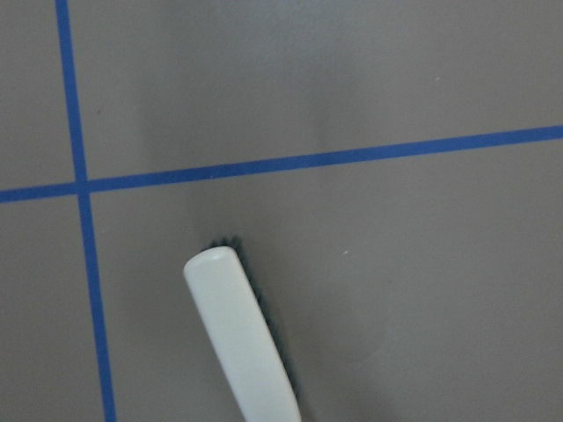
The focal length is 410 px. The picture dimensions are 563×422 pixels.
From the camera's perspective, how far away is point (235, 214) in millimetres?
320

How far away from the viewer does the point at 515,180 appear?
310 mm

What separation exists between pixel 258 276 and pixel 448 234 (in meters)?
0.152

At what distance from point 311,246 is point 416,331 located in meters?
0.107

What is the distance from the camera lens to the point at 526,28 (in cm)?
30.1

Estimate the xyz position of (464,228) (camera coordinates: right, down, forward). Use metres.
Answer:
(0.140, 0.014, 0.315)

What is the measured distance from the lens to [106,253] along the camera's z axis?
0.326 metres

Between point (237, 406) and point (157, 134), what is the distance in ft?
0.748

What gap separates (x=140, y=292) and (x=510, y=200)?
0.982 ft

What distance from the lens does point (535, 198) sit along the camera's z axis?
311mm

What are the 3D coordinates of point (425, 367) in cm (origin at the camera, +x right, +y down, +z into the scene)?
(11.4, 12.6, 32.4)

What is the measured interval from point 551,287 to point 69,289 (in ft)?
1.254

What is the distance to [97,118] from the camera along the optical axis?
1.046 feet

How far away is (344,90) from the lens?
0.310 m

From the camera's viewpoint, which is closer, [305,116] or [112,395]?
[305,116]

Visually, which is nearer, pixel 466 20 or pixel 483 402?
pixel 466 20

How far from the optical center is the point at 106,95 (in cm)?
31.7

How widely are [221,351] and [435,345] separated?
0.168 meters

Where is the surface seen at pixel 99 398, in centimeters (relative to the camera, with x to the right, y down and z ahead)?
(-15.1, 15.7, 33.6)

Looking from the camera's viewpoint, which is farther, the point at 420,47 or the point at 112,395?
the point at 112,395

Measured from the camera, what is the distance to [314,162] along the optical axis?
314 millimetres
